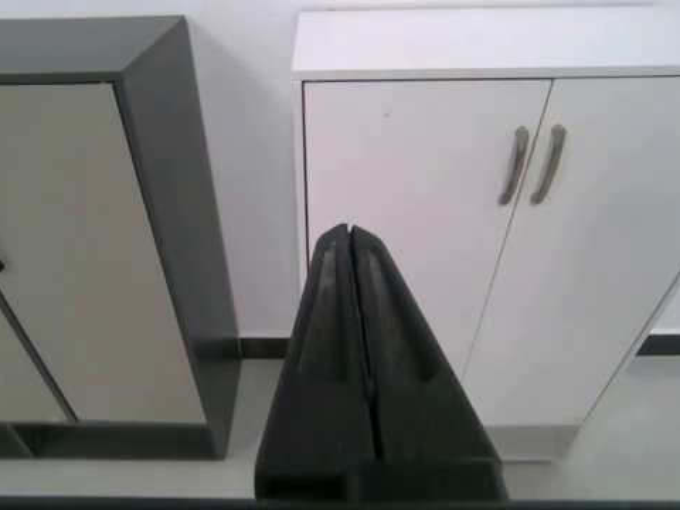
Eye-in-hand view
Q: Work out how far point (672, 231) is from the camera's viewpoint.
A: 66.6 centimetres.
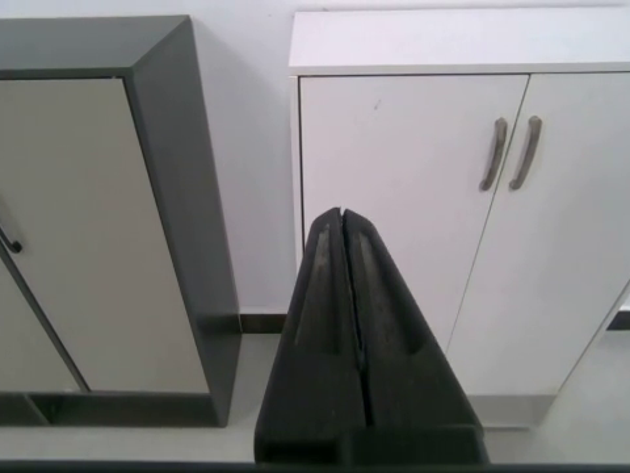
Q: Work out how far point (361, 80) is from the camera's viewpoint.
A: 50.0 centimetres.
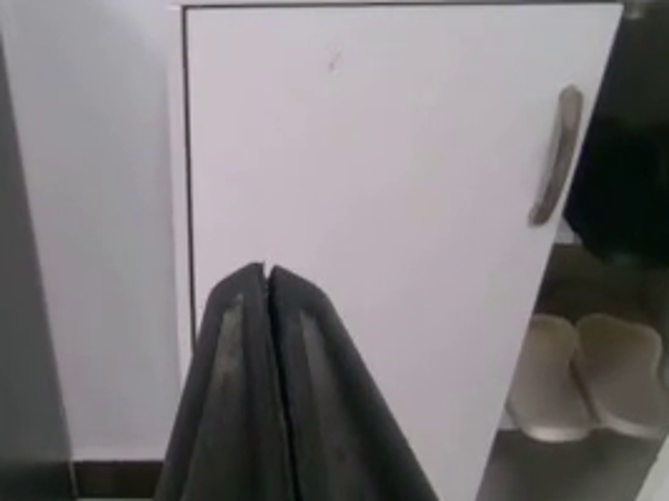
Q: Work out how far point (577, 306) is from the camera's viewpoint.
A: 98.4 centimetres.
